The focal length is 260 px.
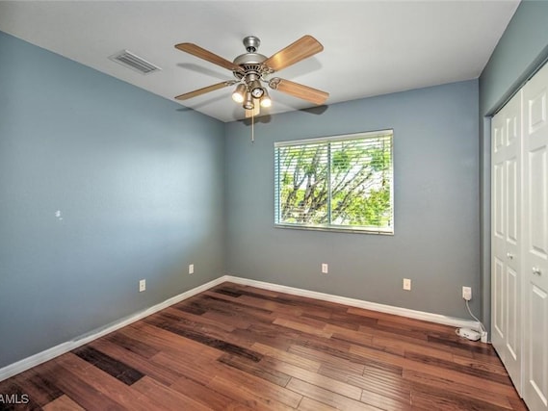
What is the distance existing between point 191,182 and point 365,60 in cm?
243

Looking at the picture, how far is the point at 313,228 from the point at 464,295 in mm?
1695

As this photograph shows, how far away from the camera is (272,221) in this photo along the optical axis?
368cm

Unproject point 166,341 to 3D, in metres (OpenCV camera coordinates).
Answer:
(-0.99, 1.25, 2.36)

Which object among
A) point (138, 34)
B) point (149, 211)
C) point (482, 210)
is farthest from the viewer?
point (149, 211)

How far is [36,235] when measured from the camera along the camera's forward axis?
78.8 inches

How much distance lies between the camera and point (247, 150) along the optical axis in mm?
3841

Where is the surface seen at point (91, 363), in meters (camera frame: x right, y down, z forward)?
(-1.45, 1.25, 2.03)

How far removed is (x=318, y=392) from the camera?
68.8 inches

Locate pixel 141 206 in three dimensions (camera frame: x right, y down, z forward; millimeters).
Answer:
(-1454, 10, 2804)

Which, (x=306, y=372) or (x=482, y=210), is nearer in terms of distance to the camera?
(x=306, y=372)

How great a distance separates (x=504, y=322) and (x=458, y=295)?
65 cm

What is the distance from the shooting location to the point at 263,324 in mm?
2677

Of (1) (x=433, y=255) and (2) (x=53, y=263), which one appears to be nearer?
(2) (x=53, y=263)

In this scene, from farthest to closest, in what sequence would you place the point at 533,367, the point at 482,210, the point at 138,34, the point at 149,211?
the point at 149,211 → the point at 482,210 → the point at 138,34 → the point at 533,367

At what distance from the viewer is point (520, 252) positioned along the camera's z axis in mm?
1701

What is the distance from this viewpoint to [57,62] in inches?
82.7

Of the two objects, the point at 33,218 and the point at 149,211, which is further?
the point at 149,211

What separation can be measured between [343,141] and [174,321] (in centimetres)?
281

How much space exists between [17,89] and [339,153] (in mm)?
3021

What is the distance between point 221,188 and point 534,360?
3.55m

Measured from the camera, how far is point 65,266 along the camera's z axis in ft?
7.15

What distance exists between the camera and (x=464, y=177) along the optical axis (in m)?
2.60
